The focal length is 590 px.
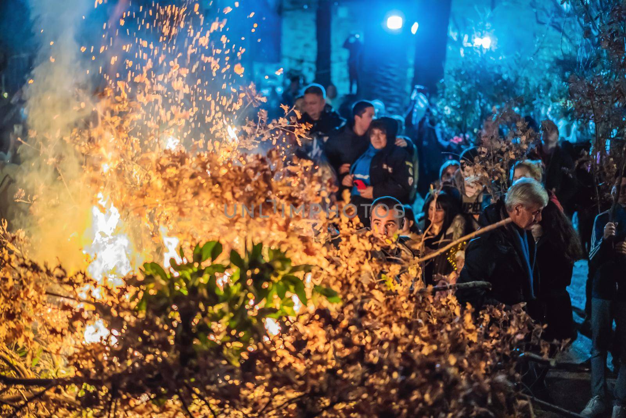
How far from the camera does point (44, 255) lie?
6086 mm

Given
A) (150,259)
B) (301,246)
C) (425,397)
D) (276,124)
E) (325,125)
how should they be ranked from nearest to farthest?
(425,397) < (301,246) < (150,259) < (276,124) < (325,125)

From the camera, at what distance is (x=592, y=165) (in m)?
4.90

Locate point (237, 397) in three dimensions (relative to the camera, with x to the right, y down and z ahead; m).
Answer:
(-0.24, 0.59, 1.84)

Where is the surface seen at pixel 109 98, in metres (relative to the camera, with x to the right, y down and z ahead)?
(-1.48, -0.80, 4.27)

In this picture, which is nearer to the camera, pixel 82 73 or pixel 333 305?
pixel 333 305

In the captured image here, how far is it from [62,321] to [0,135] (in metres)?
5.13

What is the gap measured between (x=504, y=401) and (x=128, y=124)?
3615 millimetres

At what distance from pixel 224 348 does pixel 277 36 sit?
10.5m

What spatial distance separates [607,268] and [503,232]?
3.04 feet

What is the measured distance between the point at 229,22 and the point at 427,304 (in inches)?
357

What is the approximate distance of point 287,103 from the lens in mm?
7695

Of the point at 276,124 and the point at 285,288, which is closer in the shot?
the point at 285,288

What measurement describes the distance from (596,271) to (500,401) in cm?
259

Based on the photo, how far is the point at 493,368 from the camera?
2197mm

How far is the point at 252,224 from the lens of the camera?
2.19 metres

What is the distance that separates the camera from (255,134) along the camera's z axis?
15.9 ft

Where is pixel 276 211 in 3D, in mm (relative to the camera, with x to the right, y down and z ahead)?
(-137, 9, 2164)

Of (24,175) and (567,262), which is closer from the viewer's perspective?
(567,262)

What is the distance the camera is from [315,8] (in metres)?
11.9

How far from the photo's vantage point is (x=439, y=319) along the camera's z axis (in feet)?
7.87

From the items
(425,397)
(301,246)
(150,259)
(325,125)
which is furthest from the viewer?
(325,125)

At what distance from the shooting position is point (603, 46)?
14.7ft
